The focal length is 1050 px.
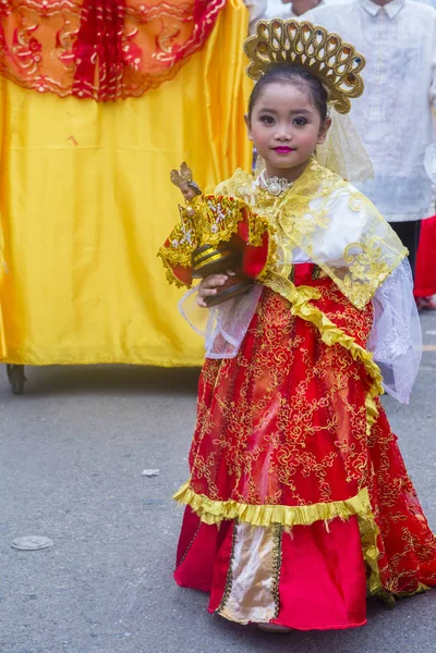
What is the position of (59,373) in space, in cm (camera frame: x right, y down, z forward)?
(-87, 26, 572)

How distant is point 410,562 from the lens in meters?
2.89

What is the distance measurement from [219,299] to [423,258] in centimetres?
558

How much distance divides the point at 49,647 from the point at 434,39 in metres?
3.77

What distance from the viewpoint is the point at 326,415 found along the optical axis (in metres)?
2.63

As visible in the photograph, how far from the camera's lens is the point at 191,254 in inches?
102

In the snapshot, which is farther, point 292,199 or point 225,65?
point 225,65

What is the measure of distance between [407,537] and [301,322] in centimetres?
70

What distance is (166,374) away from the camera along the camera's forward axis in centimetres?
571

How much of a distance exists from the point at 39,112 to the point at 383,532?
289 cm

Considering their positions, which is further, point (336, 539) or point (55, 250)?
point (55, 250)

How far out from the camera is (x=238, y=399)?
2.73 m

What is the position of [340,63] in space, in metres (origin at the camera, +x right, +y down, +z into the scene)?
(0.32, -0.68, 2.72)

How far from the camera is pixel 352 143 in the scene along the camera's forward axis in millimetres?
2957

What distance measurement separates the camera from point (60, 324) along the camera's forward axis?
16.7 feet

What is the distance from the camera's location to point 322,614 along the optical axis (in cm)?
255

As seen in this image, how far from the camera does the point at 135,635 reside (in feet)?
8.95

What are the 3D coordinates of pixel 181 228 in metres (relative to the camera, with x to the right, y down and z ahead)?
(-0.09, -0.25, 2.60)

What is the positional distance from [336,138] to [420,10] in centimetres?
263

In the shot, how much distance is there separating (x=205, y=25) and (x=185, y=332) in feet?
4.69

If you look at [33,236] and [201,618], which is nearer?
[201,618]
